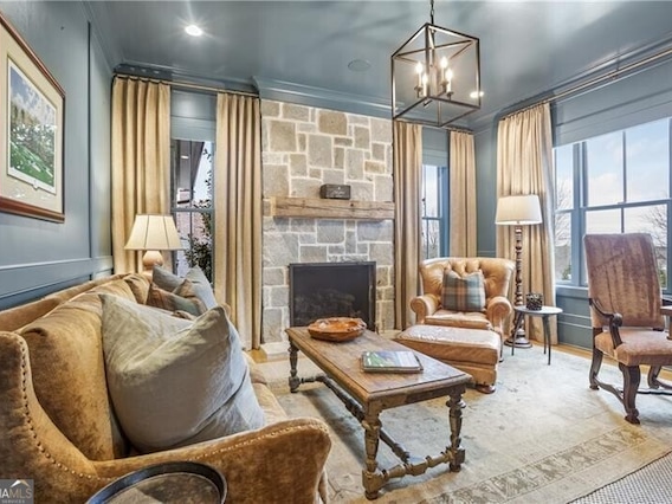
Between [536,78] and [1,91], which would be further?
[536,78]

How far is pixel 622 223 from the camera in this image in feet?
11.4

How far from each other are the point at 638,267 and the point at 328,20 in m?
2.90

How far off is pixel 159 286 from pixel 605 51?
4.00 metres

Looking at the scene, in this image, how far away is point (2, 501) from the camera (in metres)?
0.66

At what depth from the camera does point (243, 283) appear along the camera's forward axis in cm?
359

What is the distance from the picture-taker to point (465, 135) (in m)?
4.81

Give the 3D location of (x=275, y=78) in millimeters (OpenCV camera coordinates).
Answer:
(-613, -1747, 3631)

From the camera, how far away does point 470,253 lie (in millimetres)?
4796

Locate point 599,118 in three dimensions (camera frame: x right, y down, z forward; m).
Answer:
(2.56, -1.29, 3.48)

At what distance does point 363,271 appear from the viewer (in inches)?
165

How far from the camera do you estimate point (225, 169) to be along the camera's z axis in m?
3.55

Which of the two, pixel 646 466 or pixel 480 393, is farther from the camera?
pixel 480 393

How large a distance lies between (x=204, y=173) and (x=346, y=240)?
1.67 meters

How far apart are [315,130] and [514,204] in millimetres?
2229

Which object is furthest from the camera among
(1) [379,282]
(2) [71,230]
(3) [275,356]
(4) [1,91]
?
(1) [379,282]

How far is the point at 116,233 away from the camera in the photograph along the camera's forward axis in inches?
126

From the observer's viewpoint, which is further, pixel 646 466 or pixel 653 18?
pixel 653 18

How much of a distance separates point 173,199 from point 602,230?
435 centimetres

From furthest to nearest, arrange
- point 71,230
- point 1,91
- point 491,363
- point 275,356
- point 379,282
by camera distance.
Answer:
point 379,282 → point 275,356 → point 491,363 → point 71,230 → point 1,91

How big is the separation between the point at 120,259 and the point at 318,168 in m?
2.11

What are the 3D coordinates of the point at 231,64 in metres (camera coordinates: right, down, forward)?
(-0.96, -1.73, 3.33)

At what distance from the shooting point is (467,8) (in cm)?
253
